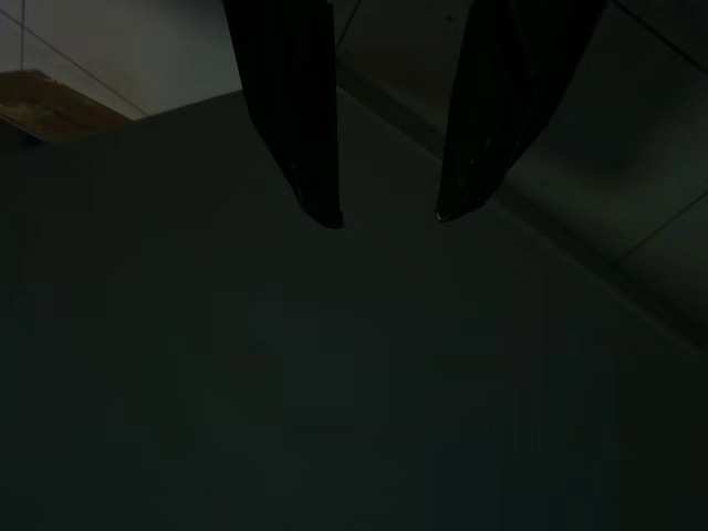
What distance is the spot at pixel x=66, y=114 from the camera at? around 82.7 cm
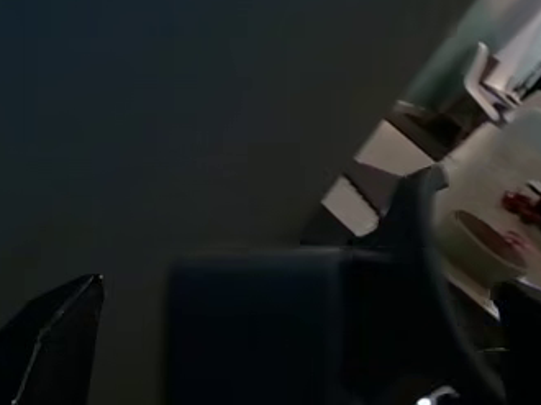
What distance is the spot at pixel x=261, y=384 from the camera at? around 9.8 cm
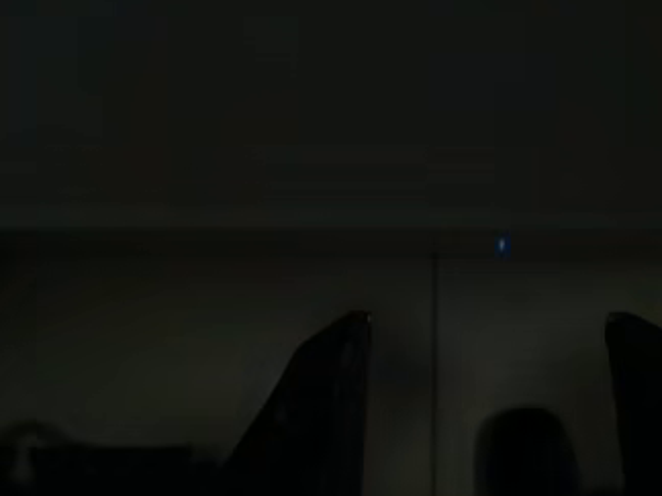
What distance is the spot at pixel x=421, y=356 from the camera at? around 65.0 cm
